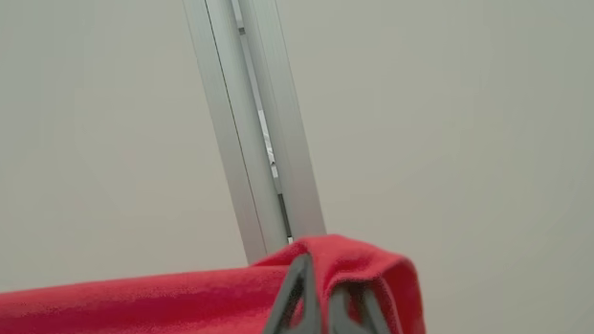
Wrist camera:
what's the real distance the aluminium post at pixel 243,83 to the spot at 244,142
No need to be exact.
About 48 mm.
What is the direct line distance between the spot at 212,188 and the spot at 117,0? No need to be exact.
About 173 mm.
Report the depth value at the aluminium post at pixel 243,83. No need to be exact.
About 392 mm.
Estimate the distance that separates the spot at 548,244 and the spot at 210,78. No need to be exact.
About 299 mm.
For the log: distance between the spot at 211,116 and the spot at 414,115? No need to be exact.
About 165 mm.
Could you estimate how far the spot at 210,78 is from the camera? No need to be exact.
About 396 mm.
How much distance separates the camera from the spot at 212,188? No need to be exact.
About 411 mm.
